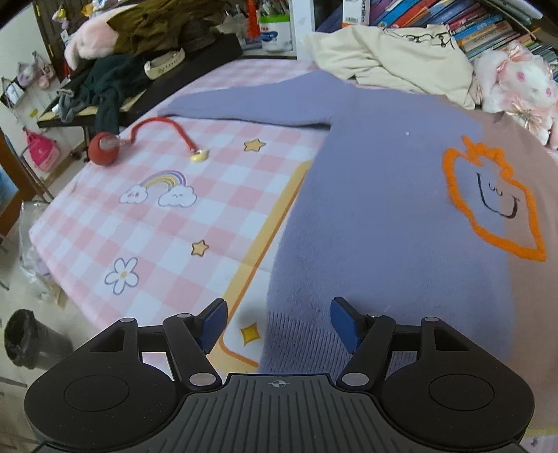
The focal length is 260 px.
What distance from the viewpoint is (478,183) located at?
0.219m

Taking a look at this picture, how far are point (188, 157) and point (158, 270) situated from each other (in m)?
0.152

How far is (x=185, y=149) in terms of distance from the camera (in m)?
0.298

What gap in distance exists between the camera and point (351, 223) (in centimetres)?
19.8

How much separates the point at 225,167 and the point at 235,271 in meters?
0.128

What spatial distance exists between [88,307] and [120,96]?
1.463 ft

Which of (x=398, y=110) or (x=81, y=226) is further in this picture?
(x=398, y=110)

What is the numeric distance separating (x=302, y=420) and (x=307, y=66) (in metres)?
0.567

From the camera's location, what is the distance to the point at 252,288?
0.186 meters

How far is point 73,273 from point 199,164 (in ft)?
0.611

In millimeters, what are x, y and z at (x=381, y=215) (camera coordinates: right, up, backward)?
(82, 20, -200)

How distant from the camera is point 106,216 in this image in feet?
0.809

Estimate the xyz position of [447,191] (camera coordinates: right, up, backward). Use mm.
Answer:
(161, 47, -212)

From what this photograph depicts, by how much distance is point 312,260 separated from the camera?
0.599ft

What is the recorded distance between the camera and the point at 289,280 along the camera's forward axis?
17.5 centimetres

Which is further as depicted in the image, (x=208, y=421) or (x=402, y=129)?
(x=402, y=129)

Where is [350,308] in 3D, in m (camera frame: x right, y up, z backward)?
(0.034, -0.034, -0.122)

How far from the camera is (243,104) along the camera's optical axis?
13.57 inches

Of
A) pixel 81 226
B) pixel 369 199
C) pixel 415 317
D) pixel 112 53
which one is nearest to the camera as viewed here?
pixel 415 317

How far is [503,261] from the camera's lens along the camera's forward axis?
0.166m

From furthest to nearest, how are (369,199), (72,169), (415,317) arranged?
(72,169) → (369,199) → (415,317)

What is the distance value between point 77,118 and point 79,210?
48.4 centimetres

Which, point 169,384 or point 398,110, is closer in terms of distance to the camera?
point 169,384
